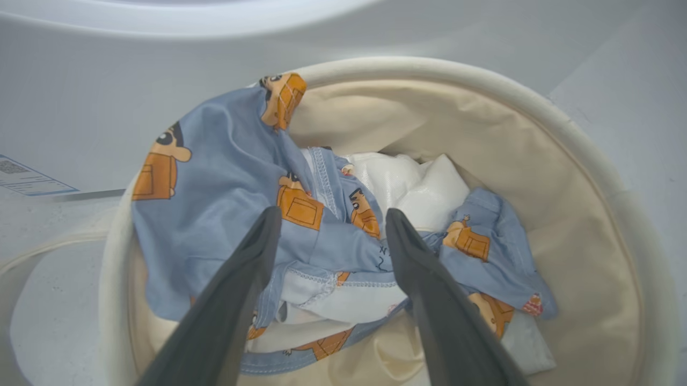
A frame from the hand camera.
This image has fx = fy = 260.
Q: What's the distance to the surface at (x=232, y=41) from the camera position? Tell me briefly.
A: The surface at (x=232, y=41) sits about 16.5 centimetres away.
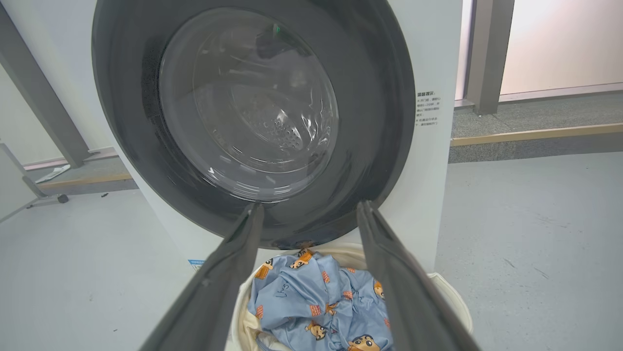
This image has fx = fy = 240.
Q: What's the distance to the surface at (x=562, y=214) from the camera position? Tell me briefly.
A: The surface at (x=562, y=214) sits about 72.0 centimetres away.
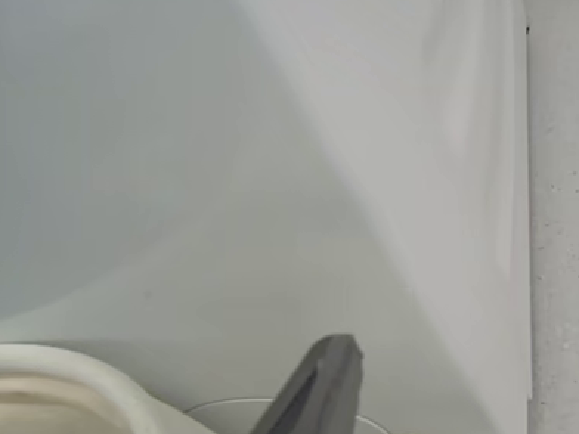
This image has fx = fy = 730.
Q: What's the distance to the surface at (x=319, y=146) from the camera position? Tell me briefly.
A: The surface at (x=319, y=146) sits about 21.8 centimetres away.
